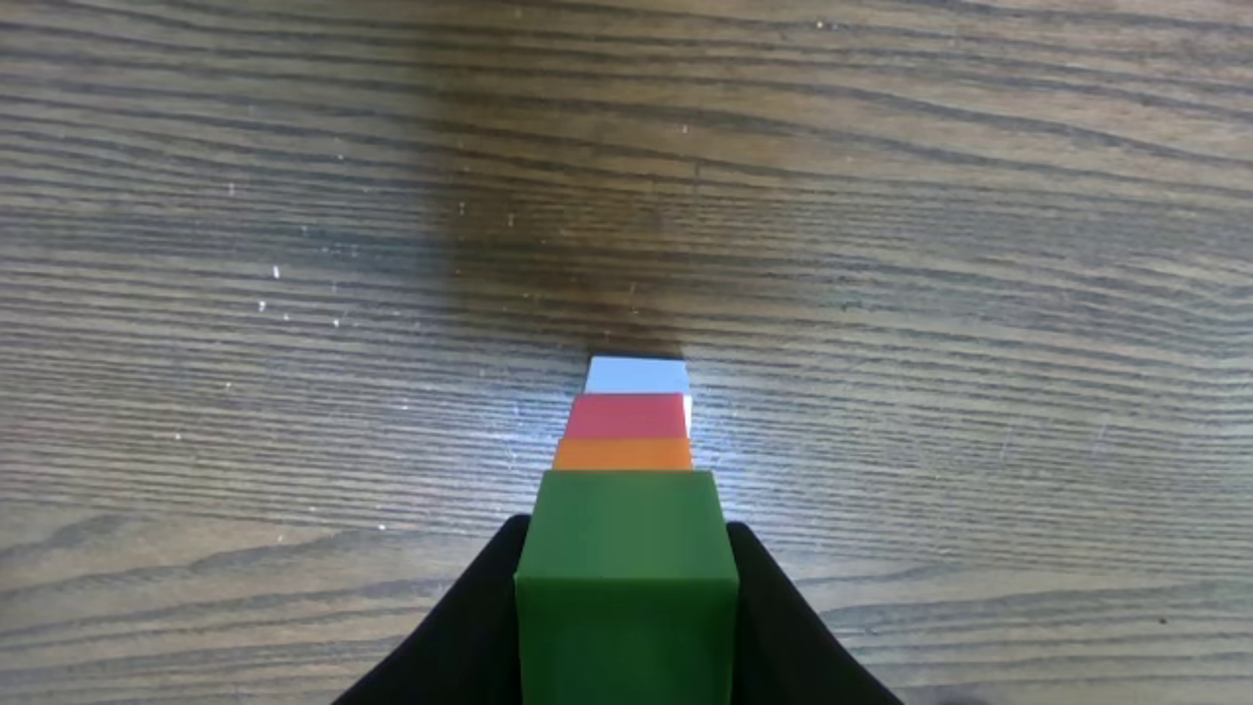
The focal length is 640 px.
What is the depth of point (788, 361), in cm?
17.6
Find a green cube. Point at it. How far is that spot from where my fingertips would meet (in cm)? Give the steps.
Where the fingertips would meet: at (625, 556), depth ≈ 9.9 cm
Green cube: at (629, 578), depth ≈ 7.6 cm
Ahead = object depth - fingertip depth = 7.6 - 9.9 = -2.3 cm
Right of the fingertips ≈ 0.0 cm
Down from the fingertips ≈ -0.4 cm
Straight-line distance = √(ahead² + right² + down²) = √((-2.3)² + 0.0² + (-0.4)²) = 2.3 cm
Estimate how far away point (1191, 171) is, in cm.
15.9
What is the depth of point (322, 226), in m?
0.168
